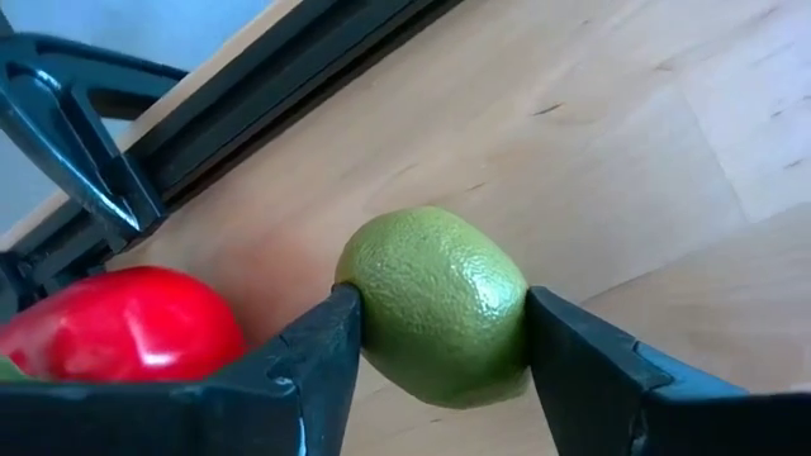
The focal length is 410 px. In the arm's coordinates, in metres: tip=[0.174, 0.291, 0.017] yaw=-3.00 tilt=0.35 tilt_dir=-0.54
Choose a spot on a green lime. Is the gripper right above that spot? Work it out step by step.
Green lime: pixel (437, 310)
Spot straight below the gripper: (447, 303)
Offset right in the image ~ 0.001 m
Offset up in the image ~ 0.002 m
Image right, in the arm's axes = (cos(yaw), sin(yaw)) = (cos(-3.00), sin(-3.00)) = (-0.990, -0.141)
Image up, in the arm's axes = (-sin(yaw), cos(yaw)) = (0.141, -0.990)
Move = offset right * image right + offset up * image up = 0.001 * (-0.990, -0.141) + 0.002 * (0.141, -0.990) = (-0.001, -0.002) m
Target = tip + move = (0.174, 0.291) + (-0.001, -0.002) = (0.173, 0.289) m
Distance to move = sqrt((-0.001)**2 + (-0.002)**2) = 0.002 m
Lined up (within 0.02 m)? 0.002 < 0.02, so yes
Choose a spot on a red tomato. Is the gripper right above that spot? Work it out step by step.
Red tomato: pixel (128, 322)
Spot straight below the gripper: (447, 303)
Offset right in the image ~ -0.085 m
Offset up in the image ~ -0.006 m
Image right, in the arm's axes = (cos(yaw), sin(yaw)) = (cos(-3.00), sin(-3.00)) = (-0.990, -0.141)
Image up, in the arm's axes = (-sin(yaw), cos(yaw)) = (0.141, -0.990)
Move = offset right * image right + offset up * image up = -0.085 * (-0.990, -0.141) + (-0.006) * (0.141, -0.990) = (0.083, 0.018) m
Target = tip + move = (0.174, 0.291) + (0.083, 0.018) = (0.257, 0.309) m
Distance to move = sqrt(0.083**2 + 0.018**2) = 0.085 m
Lined up (within 0.02 m)? 0.085 >= 0.02, so no
